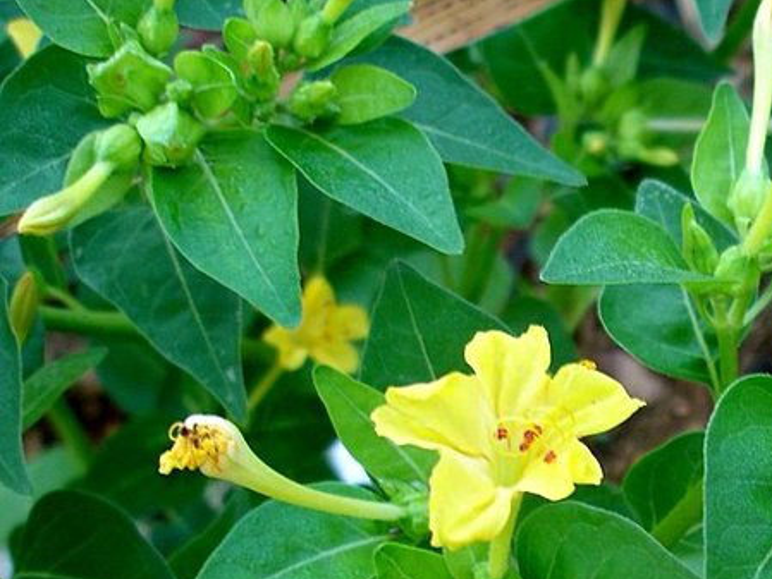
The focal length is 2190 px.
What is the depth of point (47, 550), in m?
0.373
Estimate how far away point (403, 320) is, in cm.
33.8
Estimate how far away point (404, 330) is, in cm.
33.8
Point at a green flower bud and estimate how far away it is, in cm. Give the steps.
Pixel: (128, 81)
Opposite edges: (97, 91), (169, 67)
Apparent size = √((169 - 97)² + (91 - 67)²) = 76 px
Real size ≈ 1.1 cm
Distance = focal length × real size / apparent size = 2190 × 1.1 / 76 = 31.7 cm
